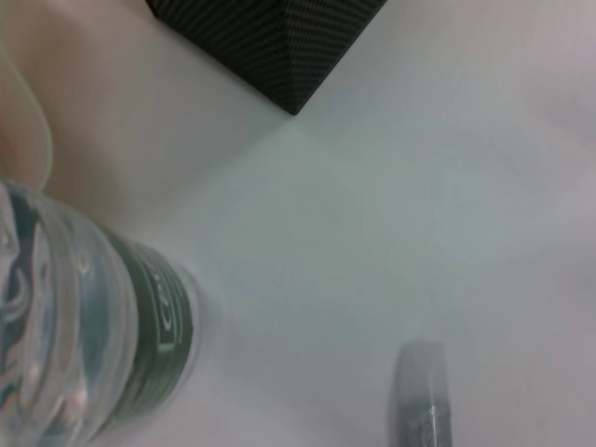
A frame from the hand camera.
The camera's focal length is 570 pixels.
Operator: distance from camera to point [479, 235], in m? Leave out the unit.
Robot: 0.202
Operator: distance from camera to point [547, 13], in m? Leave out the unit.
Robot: 0.217
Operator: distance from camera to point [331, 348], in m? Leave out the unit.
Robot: 0.197
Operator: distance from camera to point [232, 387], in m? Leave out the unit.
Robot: 0.197
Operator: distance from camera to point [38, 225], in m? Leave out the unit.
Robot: 0.109
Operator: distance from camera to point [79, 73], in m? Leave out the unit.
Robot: 0.222
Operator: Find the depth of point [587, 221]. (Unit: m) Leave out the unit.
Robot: 0.201
